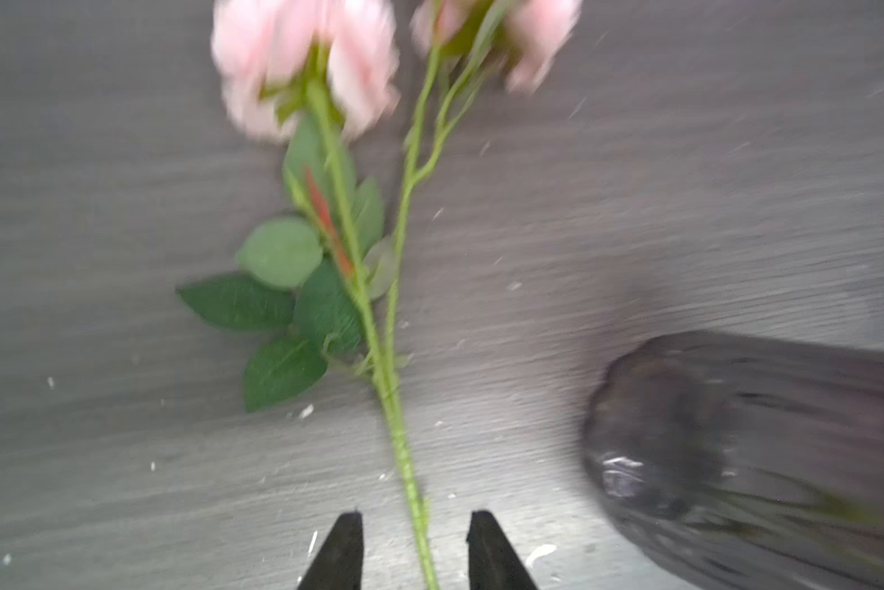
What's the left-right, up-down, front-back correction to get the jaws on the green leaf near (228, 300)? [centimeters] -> 8.5 cm left, then 1.7 cm up, then 10.3 cm forward
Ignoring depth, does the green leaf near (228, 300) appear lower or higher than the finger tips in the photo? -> higher
